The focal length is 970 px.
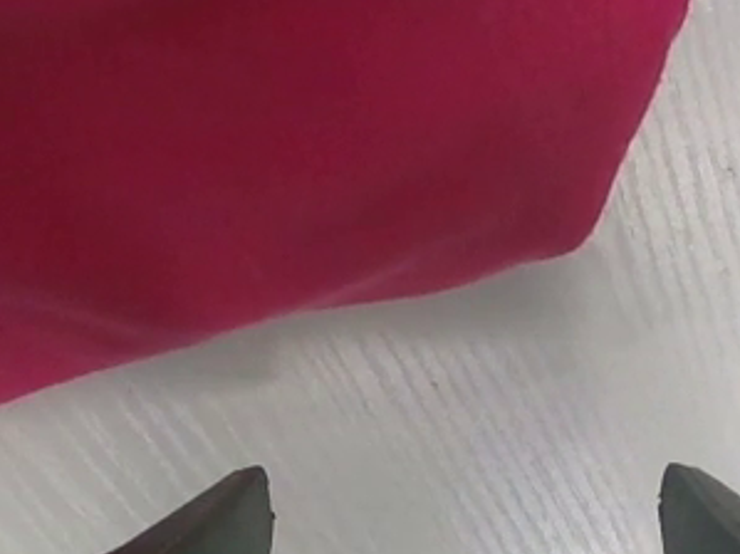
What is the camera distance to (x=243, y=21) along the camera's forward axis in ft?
0.40

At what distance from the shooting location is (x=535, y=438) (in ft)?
0.58

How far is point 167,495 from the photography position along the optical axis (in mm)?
180

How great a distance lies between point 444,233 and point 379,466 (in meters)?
0.06

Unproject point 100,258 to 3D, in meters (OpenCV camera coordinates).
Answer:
(-0.037, -0.002, 0.141)

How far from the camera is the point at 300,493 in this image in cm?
18.1

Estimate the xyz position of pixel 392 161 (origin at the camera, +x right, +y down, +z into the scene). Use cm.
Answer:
(0.3, -1.5, 12.9)

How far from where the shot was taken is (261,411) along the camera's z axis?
0.570 feet

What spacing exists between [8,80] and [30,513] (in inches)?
3.40

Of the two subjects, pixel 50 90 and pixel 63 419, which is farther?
pixel 63 419

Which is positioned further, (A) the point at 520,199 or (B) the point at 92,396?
(B) the point at 92,396

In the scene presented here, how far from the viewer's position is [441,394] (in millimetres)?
173

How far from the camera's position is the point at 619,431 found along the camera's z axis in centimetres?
17.7

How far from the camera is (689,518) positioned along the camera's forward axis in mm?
129

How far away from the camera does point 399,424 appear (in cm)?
17.5

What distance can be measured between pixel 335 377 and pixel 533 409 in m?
0.04

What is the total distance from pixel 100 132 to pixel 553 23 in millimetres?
59

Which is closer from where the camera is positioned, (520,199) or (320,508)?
(520,199)

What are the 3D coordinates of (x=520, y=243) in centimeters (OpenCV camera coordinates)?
(2.1, -0.4, 13.4)

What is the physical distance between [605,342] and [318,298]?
57 millimetres

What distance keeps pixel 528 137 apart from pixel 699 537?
58 millimetres
